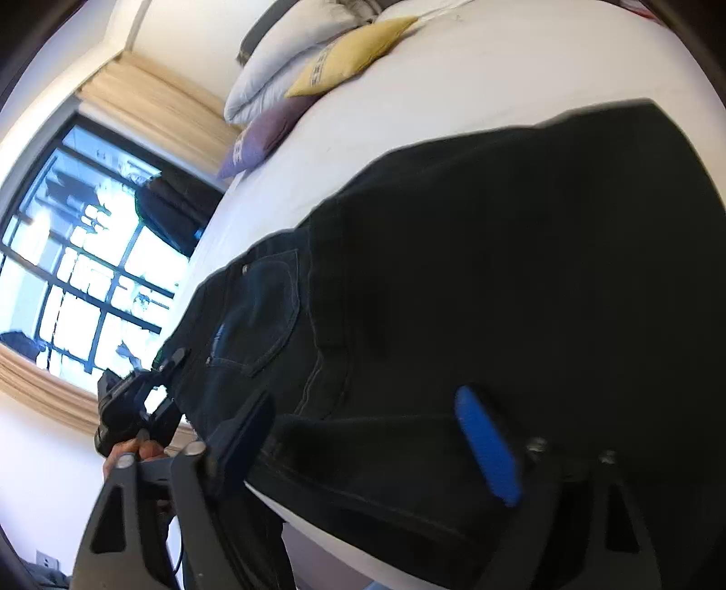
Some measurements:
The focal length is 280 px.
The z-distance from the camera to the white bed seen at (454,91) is 23.7 cm.
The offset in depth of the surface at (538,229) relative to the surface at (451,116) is -12.1 cm.
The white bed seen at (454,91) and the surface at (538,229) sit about 26.7 cm from each other.
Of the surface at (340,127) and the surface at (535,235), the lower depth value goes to the surface at (535,235).
